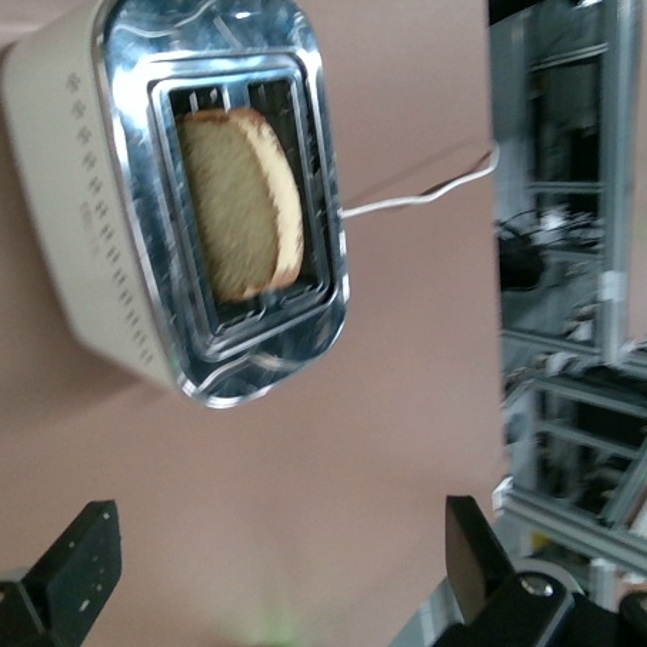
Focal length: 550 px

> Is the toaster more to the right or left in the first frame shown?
left
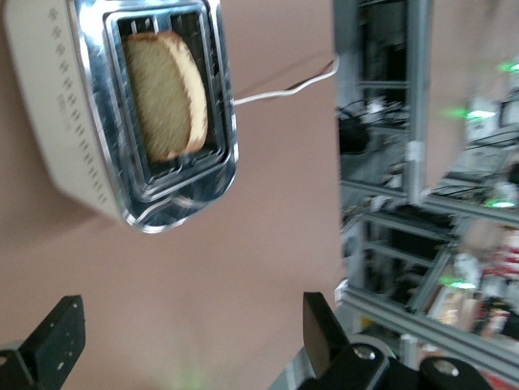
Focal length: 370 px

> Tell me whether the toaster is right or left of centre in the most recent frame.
left
